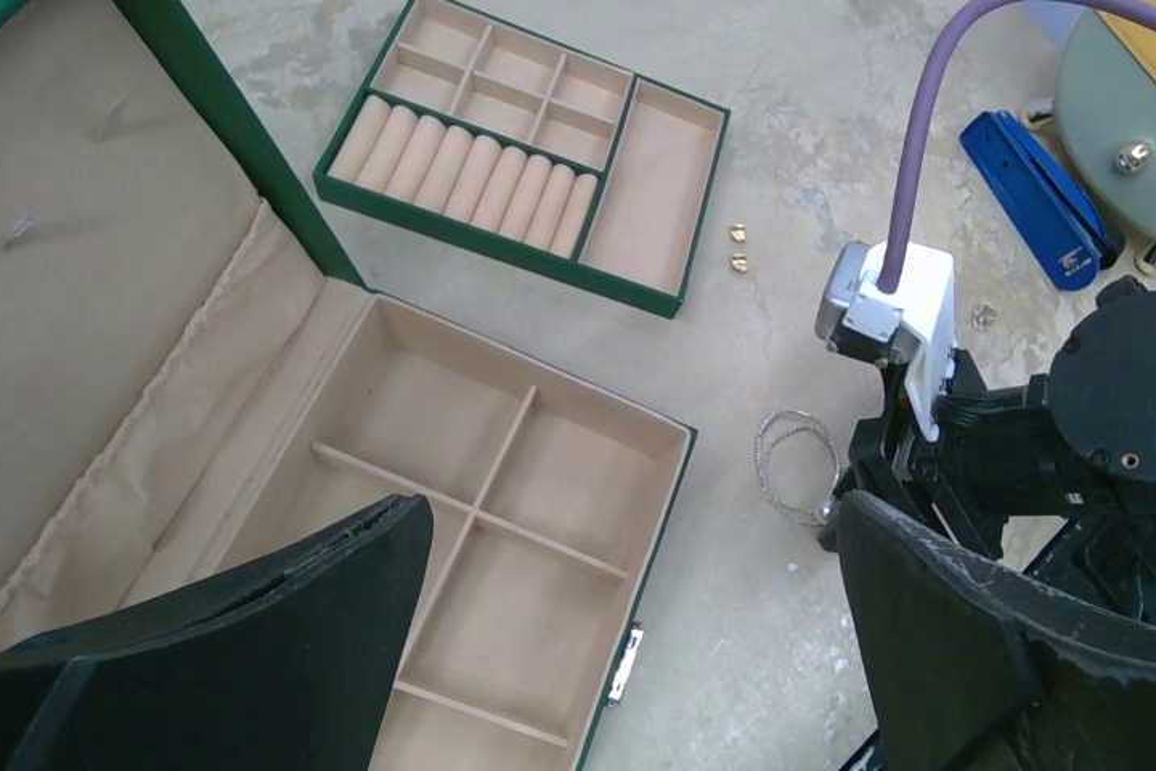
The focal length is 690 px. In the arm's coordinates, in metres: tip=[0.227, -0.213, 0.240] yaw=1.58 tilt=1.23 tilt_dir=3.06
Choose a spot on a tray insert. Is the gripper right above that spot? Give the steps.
Tray insert: at (657, 161)
Spot straight below the gripper: (535, 603)
Error right in the picture ~ 0.060 m
Error up in the picture ~ 0.285 m
Picture right, in the arm's axes = (cos(yaw), sin(yaw)) = (cos(1.58), sin(1.58)) = (-0.009, 1.000)
Picture up, in the arm's axes = (-sin(yaw), cos(yaw)) = (-1.000, -0.009)
Move = error right * picture right + error up * picture up = 0.060 * (-0.009, 1.000) + 0.285 * (-1.000, -0.009) = (-0.286, 0.057) m
Goal = tip + move = (0.227, -0.213) + (-0.286, 0.057) = (-0.059, -0.156) m
Distance to move = sqrt((-0.286)**2 + 0.057**2) = 0.292 m
Lined up (within 0.02 m)? 0.292 >= 0.02, so no
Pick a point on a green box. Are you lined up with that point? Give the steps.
Green box: at (508, 532)
Spot straight below the gripper: (535, 603)
Error right in the picture ~ -0.017 m
Error up in the picture ~ 0.031 m
Picture right, in the arm's axes = (cos(yaw), sin(yaw)) = (cos(1.58), sin(1.58)) = (-0.009, 1.000)
Picture up, in the arm's axes = (-sin(yaw), cos(yaw)) = (-1.000, -0.009)
Move = error right * picture right + error up * picture up = -0.017 * (-0.009, 1.000) + 0.031 * (-1.000, -0.009) = (-0.031, -0.017) m
Goal = tip + move = (0.227, -0.213) + (-0.031, -0.017) = (0.196, -0.230) m
Distance to move = sqrt((-0.031)**2 + (-0.017)**2) = 0.035 m
Lined up (within 0.02 m)? 0.035 >= 0.02, so no
